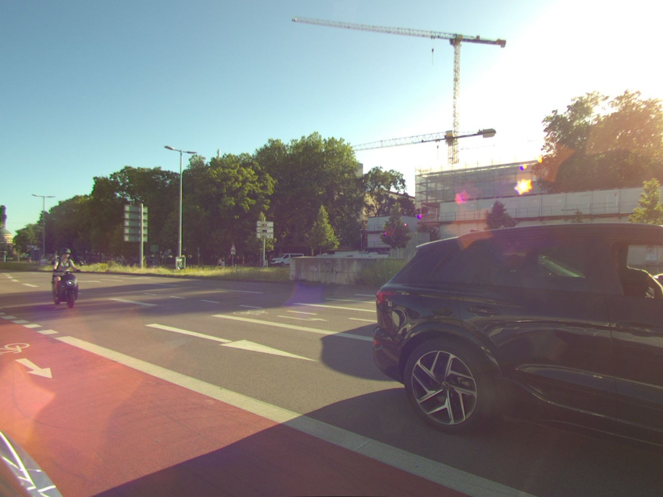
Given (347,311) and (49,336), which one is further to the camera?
(347,311)

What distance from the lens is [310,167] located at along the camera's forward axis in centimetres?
7897

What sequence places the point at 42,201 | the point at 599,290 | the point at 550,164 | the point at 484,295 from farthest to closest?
the point at 550,164 → the point at 42,201 → the point at 484,295 → the point at 599,290

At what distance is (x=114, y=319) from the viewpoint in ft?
32.1

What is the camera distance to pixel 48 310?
1163cm

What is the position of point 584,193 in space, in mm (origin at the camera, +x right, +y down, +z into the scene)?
(26902, -5706, 43336)

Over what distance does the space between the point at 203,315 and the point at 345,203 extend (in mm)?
70207

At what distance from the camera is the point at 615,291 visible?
260 centimetres

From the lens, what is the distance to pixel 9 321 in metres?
9.73

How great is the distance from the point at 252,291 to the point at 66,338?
346 inches

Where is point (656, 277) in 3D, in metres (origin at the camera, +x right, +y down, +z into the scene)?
(2.60, 0.23, 3.25)

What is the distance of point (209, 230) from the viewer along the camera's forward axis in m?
61.2

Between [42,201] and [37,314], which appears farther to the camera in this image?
[42,201]

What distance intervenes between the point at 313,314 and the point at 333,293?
16.8 ft

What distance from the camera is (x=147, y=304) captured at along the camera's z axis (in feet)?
41.3

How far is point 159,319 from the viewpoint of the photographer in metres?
9.57

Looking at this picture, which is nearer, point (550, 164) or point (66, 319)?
point (66, 319)

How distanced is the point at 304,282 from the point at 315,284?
90cm

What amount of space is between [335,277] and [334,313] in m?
7.14

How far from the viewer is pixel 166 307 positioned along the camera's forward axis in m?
12.0

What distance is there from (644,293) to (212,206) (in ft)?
215

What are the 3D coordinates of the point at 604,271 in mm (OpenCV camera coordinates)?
(1845, 153, 2751)

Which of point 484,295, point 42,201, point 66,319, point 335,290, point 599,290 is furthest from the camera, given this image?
point 42,201
